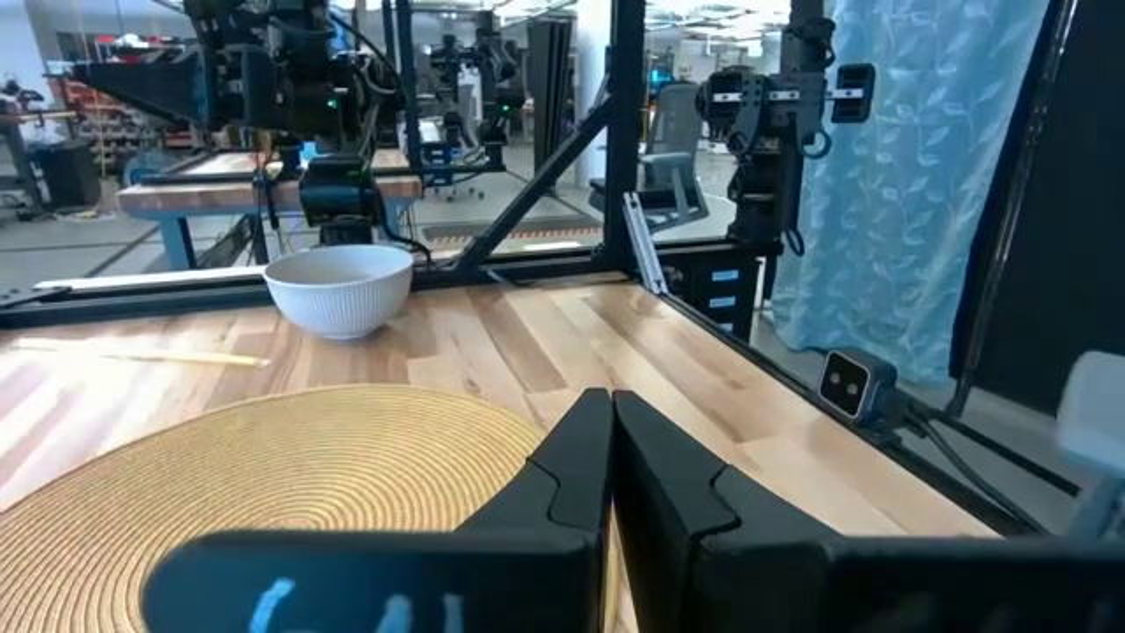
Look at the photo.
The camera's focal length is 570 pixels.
(1) I'm about to grab the white ribbed bowl. How wide is it? I need it in centimeters. A rough figure will do.
Solution: 13 centimeters.
(2) Figure out whether the round woven yellow placemat or the white ribbed bowl is nearer the camera.
Solution: The round woven yellow placemat.
